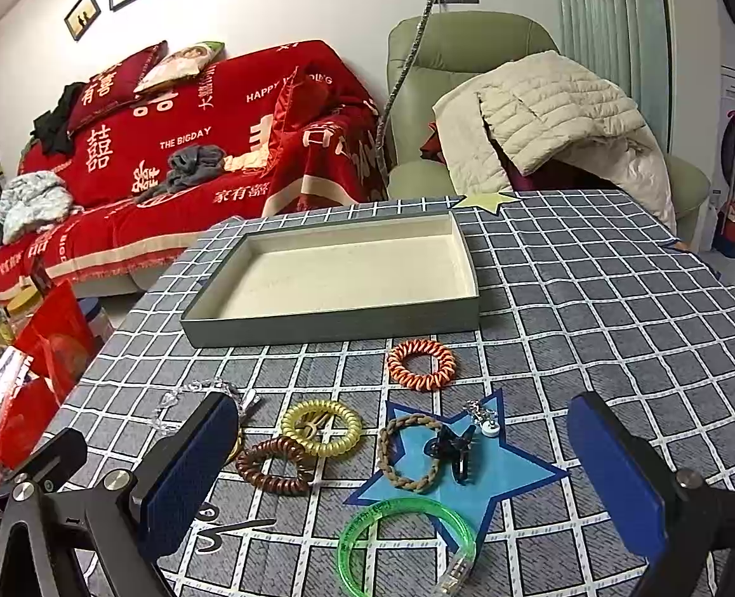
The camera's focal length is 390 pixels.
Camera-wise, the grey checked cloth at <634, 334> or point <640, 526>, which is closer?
point <640, 526>
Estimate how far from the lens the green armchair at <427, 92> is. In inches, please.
49.5 in
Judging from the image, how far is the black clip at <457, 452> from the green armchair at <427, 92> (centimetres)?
133.9 cm
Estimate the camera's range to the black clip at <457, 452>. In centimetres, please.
22.3 cm
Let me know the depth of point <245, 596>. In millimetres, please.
168 mm
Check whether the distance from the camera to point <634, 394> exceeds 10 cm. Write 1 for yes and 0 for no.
1
